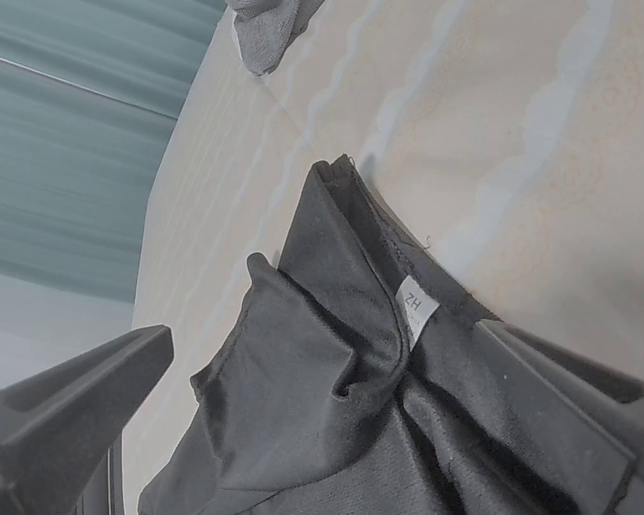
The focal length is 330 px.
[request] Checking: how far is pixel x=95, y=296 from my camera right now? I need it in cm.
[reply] It's roughly 229.7 cm from the lens.
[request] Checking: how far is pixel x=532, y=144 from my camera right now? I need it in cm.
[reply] It's roughly 9.6 cm from the lens.
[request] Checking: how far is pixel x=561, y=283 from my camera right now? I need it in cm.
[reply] It's roughly 8.8 cm from the lens.
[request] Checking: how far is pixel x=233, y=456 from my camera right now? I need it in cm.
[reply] It's roughly 21.5 cm from the lens.
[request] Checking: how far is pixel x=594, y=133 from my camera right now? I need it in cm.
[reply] It's roughly 7.8 cm from the lens.
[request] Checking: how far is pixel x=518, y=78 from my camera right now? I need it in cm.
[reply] It's roughly 9.9 cm from the lens.
